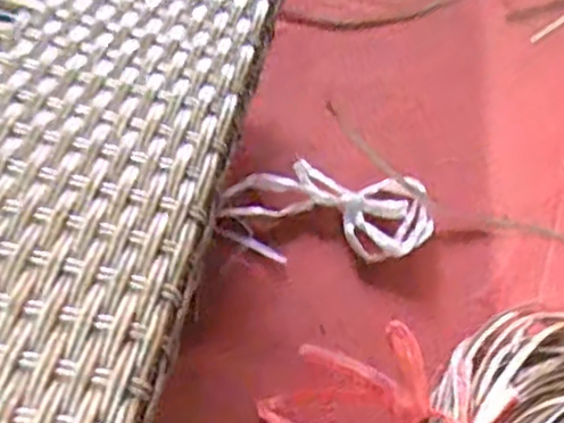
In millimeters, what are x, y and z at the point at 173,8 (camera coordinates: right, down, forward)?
(-75, -141, 540)

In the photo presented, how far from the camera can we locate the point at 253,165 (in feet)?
3.11

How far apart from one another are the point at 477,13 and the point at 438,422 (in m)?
0.74

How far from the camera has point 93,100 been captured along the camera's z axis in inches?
18.30

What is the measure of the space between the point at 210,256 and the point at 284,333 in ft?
0.39

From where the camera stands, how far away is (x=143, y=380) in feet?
1.16

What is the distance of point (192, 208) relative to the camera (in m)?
0.43

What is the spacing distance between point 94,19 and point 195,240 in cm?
19.0

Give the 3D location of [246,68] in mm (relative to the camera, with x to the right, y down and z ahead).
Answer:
(-24, -95, 518)

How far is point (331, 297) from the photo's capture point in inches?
32.57

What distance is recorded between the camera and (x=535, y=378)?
647 mm

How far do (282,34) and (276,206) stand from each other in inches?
13.78

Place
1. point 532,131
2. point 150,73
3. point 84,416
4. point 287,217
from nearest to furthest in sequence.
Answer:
point 84,416
point 150,73
point 287,217
point 532,131

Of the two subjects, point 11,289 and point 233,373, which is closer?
point 11,289

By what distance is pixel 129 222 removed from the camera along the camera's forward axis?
0.41 metres

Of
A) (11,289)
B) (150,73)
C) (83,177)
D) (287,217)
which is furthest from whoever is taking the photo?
(287,217)

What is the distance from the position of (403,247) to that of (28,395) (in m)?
0.58

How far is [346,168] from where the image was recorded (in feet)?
3.09

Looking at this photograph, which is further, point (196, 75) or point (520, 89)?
point (520, 89)

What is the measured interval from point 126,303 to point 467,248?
59.1cm

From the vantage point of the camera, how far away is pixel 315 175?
2.983 feet

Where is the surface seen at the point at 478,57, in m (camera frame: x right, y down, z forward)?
(0.277, -0.218, 1.079)

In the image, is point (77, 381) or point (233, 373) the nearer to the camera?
point (77, 381)
